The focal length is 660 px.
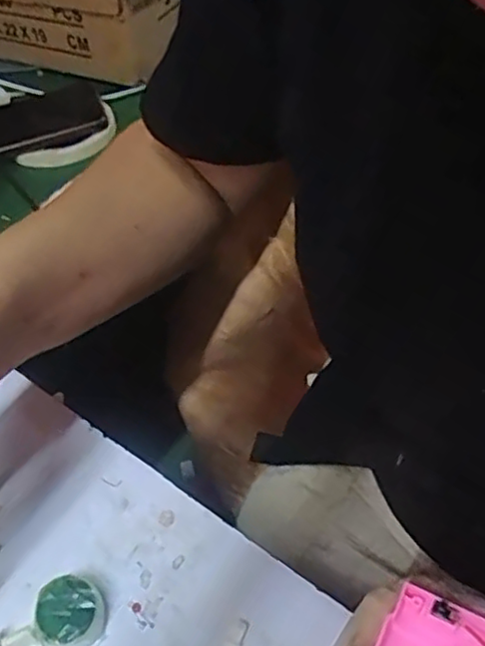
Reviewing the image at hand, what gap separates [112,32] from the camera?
606 mm

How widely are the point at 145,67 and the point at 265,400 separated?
0.566 m

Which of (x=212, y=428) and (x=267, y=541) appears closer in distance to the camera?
(x=267, y=541)

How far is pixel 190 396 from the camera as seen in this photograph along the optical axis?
1.016 m

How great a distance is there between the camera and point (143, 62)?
2.046ft

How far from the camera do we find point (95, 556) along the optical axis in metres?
0.346

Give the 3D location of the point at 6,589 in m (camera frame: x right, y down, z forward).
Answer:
(-0.124, 0.141, 0.338)

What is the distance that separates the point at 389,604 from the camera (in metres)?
0.284

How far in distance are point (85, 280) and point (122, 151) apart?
0.327 ft

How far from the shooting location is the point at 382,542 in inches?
15.92

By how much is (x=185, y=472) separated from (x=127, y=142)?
0.834 meters

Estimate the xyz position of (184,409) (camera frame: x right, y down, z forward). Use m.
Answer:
(-0.090, 0.133, 1.010)

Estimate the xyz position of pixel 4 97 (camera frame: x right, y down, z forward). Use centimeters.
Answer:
(-23.6, -22.4, 64.9)

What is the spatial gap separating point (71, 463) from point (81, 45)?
42.7cm

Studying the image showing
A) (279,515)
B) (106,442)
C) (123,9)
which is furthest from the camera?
(123,9)

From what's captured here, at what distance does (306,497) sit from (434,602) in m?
0.162

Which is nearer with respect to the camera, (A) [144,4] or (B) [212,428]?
(A) [144,4]

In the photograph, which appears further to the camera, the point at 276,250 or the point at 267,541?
the point at 276,250

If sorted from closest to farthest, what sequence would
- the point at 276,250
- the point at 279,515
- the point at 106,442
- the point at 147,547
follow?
the point at 147,547 → the point at 106,442 → the point at 279,515 → the point at 276,250

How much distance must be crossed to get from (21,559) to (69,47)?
0.491 meters

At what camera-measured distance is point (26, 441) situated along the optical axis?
397mm

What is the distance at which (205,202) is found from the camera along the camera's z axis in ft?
1.363

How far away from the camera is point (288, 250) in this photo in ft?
3.130
